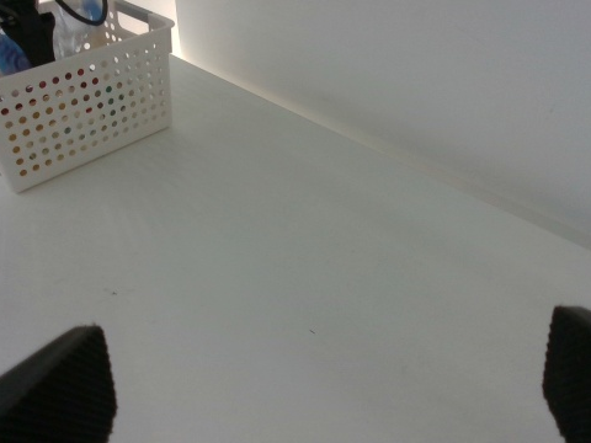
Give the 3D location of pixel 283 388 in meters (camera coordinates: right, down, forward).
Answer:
(-0.010, 0.139, 0.464)

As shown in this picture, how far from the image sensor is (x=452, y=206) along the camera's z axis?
68.3 centimetres

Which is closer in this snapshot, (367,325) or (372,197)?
(367,325)

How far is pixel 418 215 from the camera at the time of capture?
2.168 feet

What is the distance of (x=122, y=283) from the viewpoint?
1.809 ft

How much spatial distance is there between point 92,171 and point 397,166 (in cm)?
39.0

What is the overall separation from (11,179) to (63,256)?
133mm

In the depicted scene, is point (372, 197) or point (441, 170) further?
point (441, 170)

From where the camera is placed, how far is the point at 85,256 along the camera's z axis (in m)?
0.579

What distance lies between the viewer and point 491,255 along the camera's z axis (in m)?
0.616

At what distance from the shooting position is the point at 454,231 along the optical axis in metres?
0.643

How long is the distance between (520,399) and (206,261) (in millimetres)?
321

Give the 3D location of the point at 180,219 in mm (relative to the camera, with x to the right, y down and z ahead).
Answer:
(-130, -2, 630)

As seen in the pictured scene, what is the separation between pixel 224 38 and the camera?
0.947 m

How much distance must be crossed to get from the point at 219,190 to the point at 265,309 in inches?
7.76

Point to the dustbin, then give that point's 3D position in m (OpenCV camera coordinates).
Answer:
(64,105), at (-0.266, -0.134, 0.647)

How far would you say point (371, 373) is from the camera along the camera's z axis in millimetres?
481

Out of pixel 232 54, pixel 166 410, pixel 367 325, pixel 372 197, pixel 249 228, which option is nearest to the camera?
pixel 166 410
